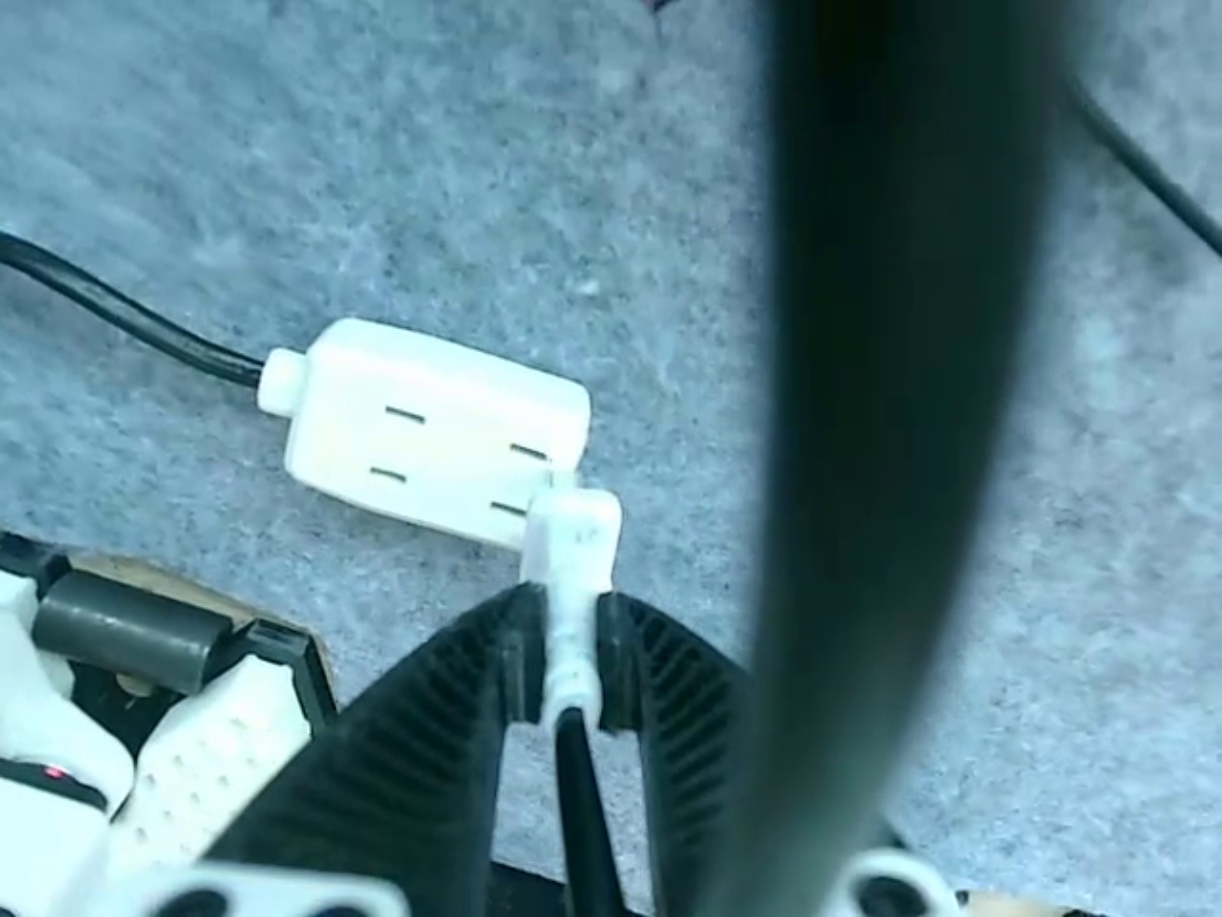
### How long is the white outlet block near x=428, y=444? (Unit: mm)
57mm.

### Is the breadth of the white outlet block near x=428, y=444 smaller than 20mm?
No.

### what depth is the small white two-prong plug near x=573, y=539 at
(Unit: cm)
13.8cm.

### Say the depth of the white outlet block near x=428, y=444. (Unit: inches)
5.9in.

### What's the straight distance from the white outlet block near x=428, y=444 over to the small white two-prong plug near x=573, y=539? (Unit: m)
0.032m.

